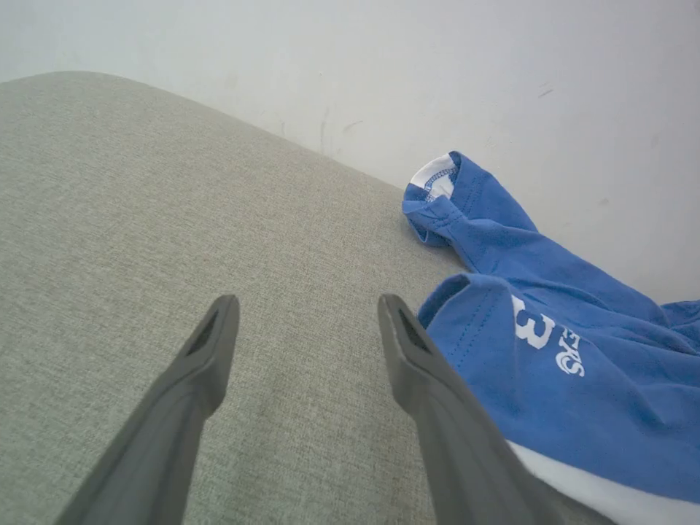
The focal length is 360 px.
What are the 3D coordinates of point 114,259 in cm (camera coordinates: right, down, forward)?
(-12.1, -0.1, 17.5)

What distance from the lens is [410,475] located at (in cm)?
15.5

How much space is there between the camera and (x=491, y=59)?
1.376 feet

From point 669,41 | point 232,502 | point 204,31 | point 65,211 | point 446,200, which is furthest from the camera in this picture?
point 204,31

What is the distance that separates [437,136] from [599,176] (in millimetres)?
214

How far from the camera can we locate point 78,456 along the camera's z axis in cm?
11.9

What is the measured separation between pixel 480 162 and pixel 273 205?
1.138 ft

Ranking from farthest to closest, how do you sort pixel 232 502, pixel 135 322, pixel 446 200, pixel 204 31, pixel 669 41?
1. pixel 204 31
2. pixel 669 41
3. pixel 446 200
4. pixel 135 322
5. pixel 232 502

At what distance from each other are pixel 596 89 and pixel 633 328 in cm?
30.7

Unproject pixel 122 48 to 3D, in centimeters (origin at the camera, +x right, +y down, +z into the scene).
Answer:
(-32.6, -30.8, 47.6)

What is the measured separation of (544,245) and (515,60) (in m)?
0.258

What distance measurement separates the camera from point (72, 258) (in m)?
0.168

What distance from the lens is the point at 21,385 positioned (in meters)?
0.126

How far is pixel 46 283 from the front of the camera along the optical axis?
0.508ft

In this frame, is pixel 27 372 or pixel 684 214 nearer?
pixel 27 372

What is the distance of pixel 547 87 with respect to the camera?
427 mm

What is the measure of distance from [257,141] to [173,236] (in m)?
0.179

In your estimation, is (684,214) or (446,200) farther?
(684,214)

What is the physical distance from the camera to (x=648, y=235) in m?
0.520

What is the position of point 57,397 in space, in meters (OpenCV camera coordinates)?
(-0.112, 0.052, 0.129)

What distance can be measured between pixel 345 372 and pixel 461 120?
0.402 metres

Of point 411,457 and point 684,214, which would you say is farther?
point 684,214

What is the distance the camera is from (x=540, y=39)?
1.308 ft
